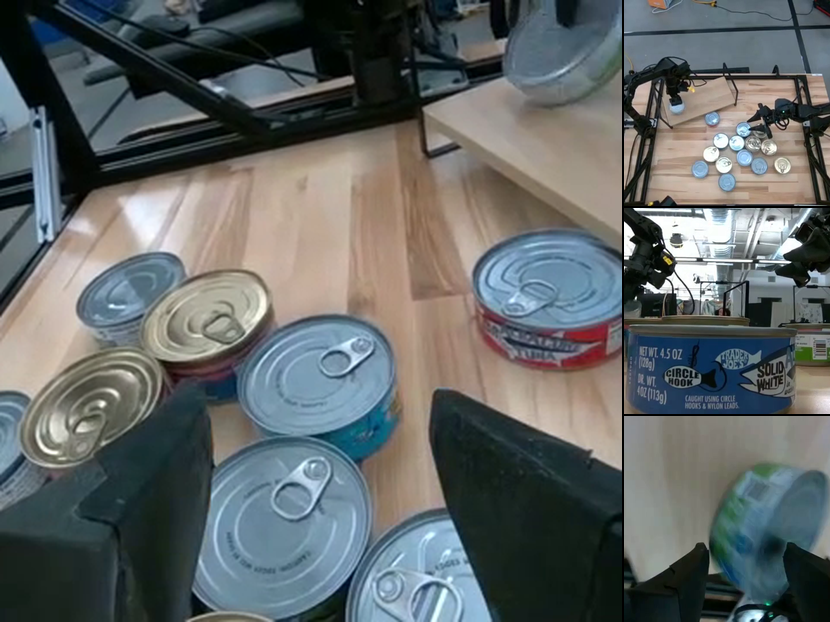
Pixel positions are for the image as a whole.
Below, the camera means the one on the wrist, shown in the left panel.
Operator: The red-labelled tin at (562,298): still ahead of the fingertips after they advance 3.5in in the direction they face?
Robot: yep
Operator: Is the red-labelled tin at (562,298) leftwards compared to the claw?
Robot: nope
